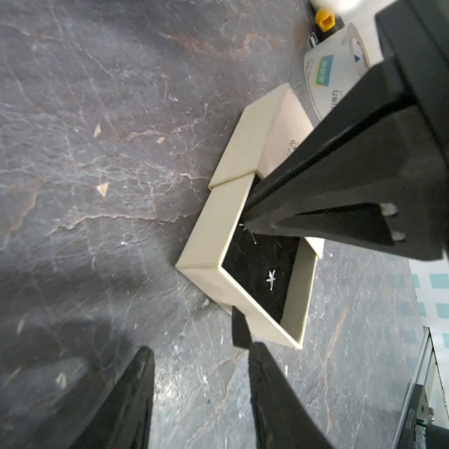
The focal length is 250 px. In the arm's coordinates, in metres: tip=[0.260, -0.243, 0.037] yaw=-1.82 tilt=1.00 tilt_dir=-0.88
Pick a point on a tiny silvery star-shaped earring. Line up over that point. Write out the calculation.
Tiny silvery star-shaped earring: pixel (271, 279)
Going straight down, the gripper lands at: (162, 349)
Offset right in the picture ≈ 0.064 m
Offset up in the picture ≈ 0.031 m
Picture right, in the arm's axes = (cos(yaw), sin(yaw)) = (cos(-1.82), sin(-1.82)) = (-0.247, -0.969)
Picture up, in the arm's axes = (-sin(yaw), cos(yaw)) = (0.969, -0.247)
Move = offset right × picture right + offset up × picture up = 0.064 × (-0.247, -0.969) + 0.031 × (0.969, -0.247) = (0.014, -0.070) m
New position = tip + move = (0.260, -0.243) + (0.014, -0.070) = (0.274, -0.313) m
Length of the move = √(0.014² + (-0.070)²) = 0.071 m
Lined up to begin with (within 0.02 m)? 0.071 ≥ 0.02, so no
